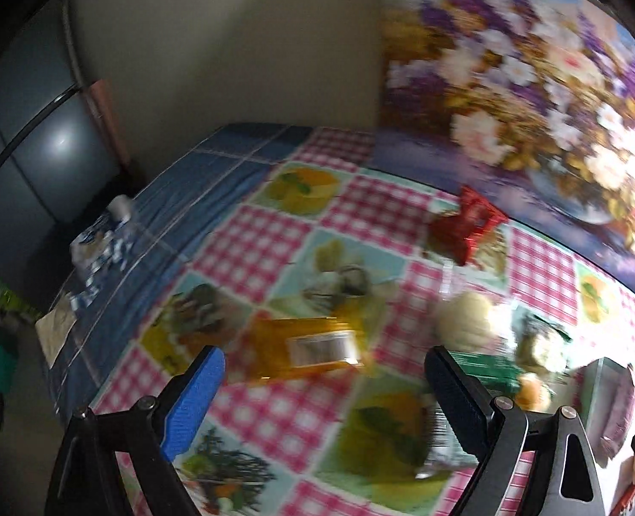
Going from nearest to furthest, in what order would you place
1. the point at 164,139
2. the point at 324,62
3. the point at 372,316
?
the point at 372,316 → the point at 324,62 → the point at 164,139

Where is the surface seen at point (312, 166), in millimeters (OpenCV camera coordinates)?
(-9, -153, 418)

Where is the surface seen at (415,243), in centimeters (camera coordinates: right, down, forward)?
(11.6, -1.8, 29.7)

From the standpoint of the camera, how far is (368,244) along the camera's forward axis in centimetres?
30.4

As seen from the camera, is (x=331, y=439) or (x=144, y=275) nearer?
(x=331, y=439)

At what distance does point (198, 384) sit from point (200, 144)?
0.63 metres

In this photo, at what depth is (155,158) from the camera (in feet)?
3.15

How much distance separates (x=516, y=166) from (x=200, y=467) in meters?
0.51

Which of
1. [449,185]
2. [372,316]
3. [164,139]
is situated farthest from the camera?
[164,139]

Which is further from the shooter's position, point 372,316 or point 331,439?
point 372,316

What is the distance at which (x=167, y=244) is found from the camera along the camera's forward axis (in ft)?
1.16

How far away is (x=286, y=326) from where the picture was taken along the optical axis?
8.14 inches

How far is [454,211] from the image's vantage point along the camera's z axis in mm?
323

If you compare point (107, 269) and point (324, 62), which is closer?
point (107, 269)

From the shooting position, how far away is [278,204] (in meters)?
0.37

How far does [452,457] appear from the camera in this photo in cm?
13.7

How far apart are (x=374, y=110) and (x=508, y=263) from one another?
0.35 m

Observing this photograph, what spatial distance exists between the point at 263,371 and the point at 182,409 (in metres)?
0.14

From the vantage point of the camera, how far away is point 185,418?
6.8cm

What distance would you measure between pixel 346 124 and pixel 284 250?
1.060 ft

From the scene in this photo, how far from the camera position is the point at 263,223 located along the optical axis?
34.8 cm

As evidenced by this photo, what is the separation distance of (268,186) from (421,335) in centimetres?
30.7

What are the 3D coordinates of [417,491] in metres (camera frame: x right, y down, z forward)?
(0.084, 0.193, 0.141)
